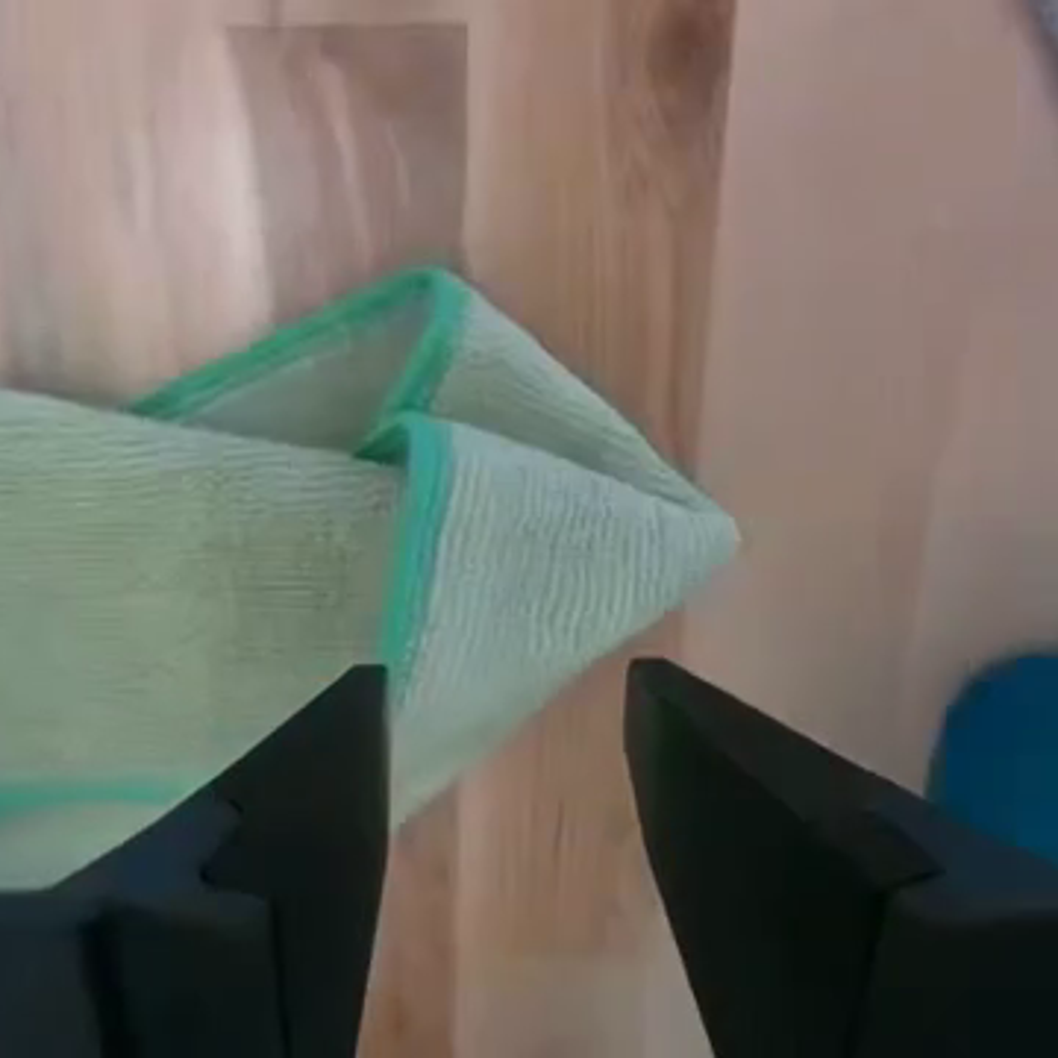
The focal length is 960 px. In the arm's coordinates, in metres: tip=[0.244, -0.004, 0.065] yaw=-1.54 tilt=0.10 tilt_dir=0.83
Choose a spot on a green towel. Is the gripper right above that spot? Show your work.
Green towel: pixel (436, 530)
Where the gripper would land: (499, 584)
Offset right in the picture ≈ -0.010 m
Offset up in the picture ≈ 0.009 m
Picture right, in the arm's axes = (cos(yaw), sin(yaw)) = (cos(-1.54), sin(-1.54)) = (0.031, -1.000)
Picture up, in the arm's axes = (-sin(yaw), cos(yaw)) = (1.000, 0.031)
Move = offset right × picture right + offset up × picture up = -0.010 × (0.031, -1.000) + 0.009 × (1.000, 0.031) = (0.009, 0.010) m
New position = tip + move = (0.244, -0.004) + (0.009, 0.010) = (0.253, 0.006) m
Length of the move = √(0.009² + 0.010²) = 0.013 m
Lined up (within 0.02 m)? 0.013 < 0.02, so yes
